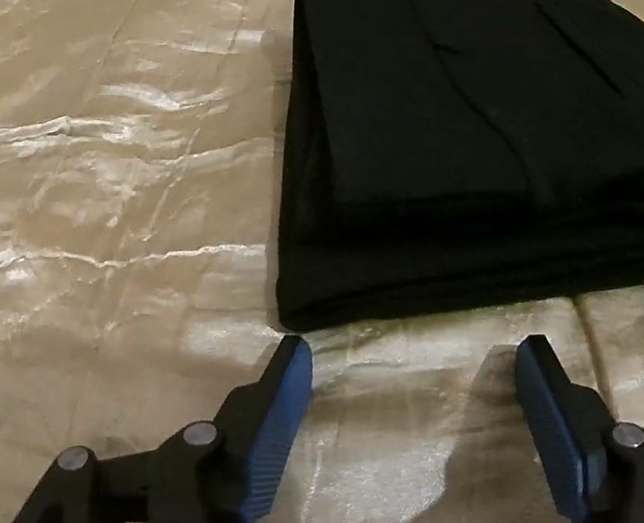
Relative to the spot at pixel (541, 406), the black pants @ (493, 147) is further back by 3.1 cm.
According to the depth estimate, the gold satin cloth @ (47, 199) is 17.4 cm from the camera.
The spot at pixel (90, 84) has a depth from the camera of 21.8 cm.
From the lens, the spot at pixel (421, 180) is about 11.3 cm away.
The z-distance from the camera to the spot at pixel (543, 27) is 16.3 cm.
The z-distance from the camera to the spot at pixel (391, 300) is 12.4 cm.
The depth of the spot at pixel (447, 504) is 9.5 cm.
